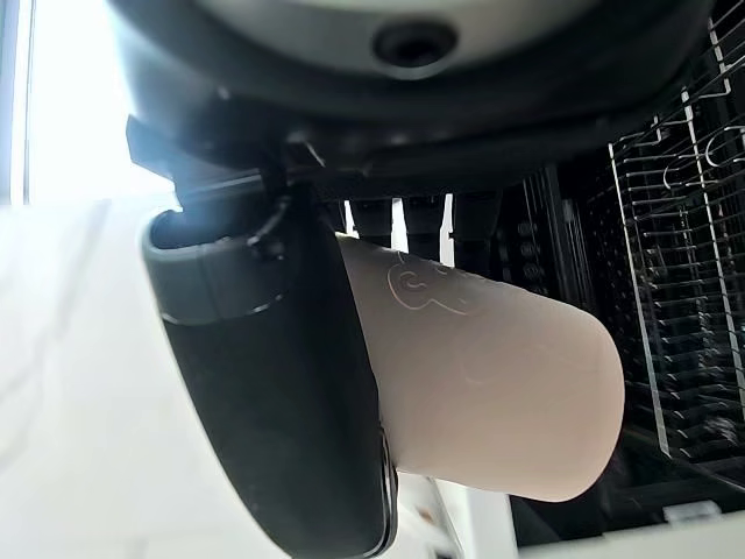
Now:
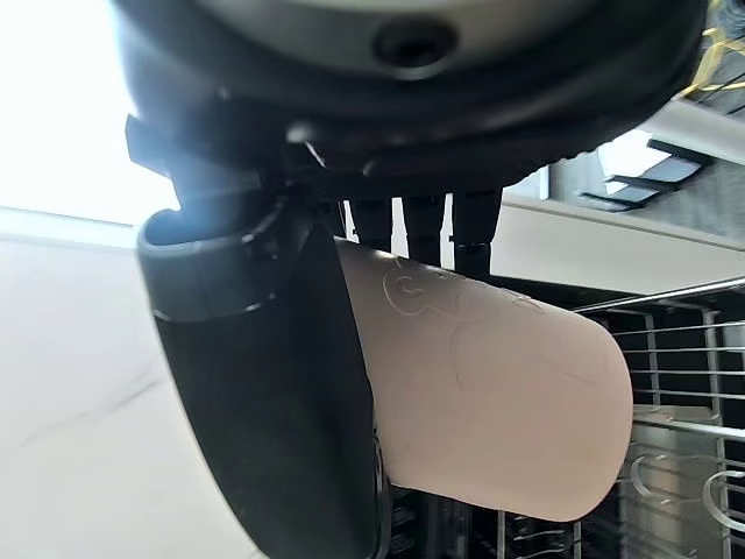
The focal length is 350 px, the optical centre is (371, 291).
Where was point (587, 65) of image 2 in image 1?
on the gripper
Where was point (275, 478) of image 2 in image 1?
on the gripper
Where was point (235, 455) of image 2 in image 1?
on the gripper
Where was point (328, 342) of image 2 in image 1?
on the gripper
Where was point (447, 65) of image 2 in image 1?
on the gripper
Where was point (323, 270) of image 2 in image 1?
on the gripper
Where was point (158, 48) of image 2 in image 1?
on the gripper
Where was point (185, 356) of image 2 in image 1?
on the gripper
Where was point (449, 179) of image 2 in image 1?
on the gripper
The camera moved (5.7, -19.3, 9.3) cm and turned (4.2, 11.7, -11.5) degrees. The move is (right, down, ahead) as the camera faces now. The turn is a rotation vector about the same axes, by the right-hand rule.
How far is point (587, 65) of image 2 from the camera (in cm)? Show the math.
Same point in image 1: it moves with the camera, so can't triangulate
Depth ≈ 4.5 cm
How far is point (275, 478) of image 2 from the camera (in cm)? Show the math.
Same point in image 1: it moves with the camera, so can't triangulate
Depth ≈ 6.5 cm
